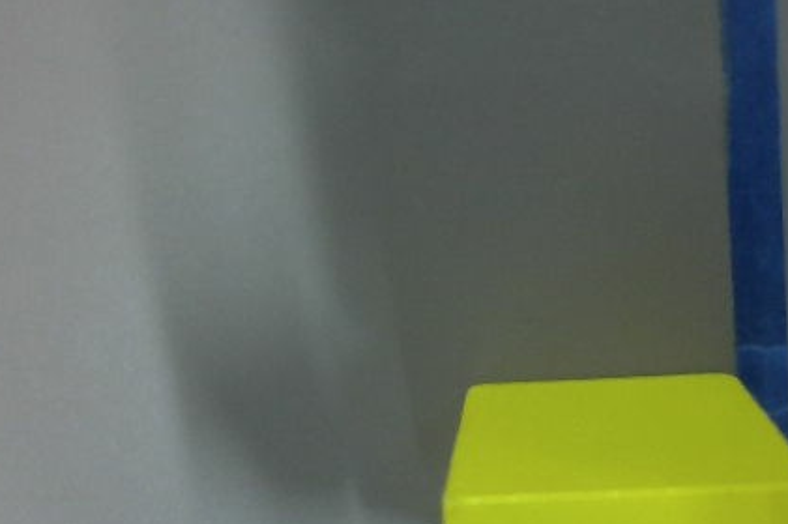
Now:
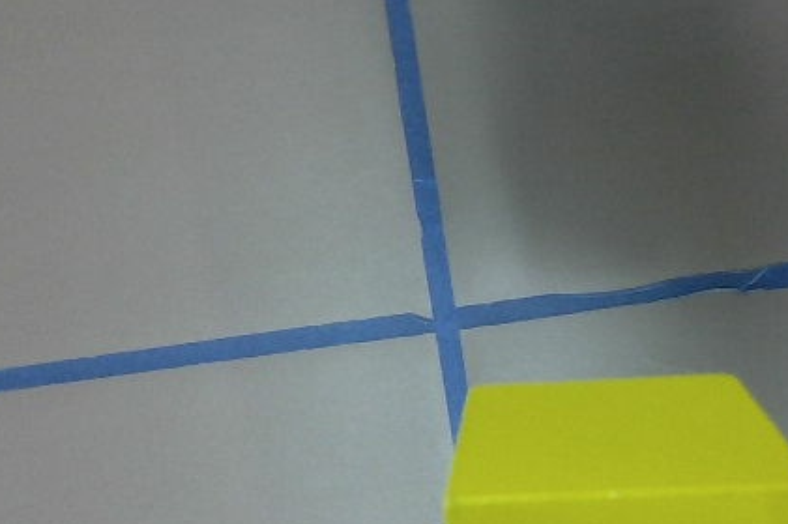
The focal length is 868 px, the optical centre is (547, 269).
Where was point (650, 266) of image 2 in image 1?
out of view
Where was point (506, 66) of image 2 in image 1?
out of view
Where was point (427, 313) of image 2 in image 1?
out of view
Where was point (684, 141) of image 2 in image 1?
out of view
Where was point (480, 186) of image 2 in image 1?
out of view
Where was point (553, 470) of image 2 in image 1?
moved
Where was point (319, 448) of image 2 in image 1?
out of view
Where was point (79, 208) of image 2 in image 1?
out of view
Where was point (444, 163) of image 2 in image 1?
out of view
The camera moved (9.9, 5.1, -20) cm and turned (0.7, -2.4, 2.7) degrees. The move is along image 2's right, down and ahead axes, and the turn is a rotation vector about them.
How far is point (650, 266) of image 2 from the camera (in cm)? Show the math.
In image 1: out of view, so can't triangulate
Depth ≈ 36.9 cm
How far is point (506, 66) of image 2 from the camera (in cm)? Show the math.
In image 1: out of view, so can't triangulate
Depth ≈ 35.5 cm
